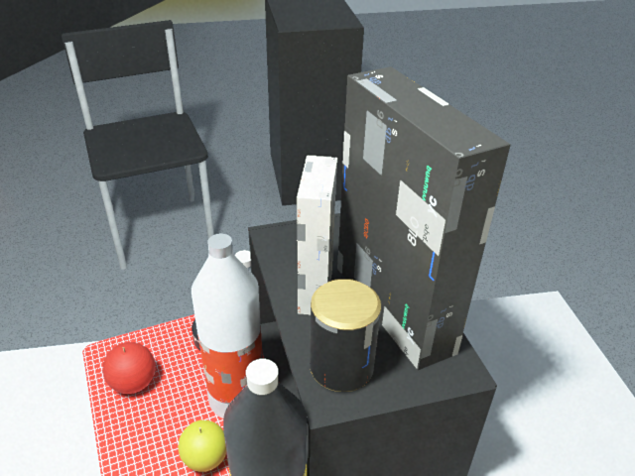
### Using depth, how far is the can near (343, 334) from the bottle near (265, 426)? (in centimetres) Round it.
12cm

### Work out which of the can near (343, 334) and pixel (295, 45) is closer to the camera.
the can near (343, 334)

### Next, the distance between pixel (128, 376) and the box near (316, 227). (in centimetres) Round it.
41cm

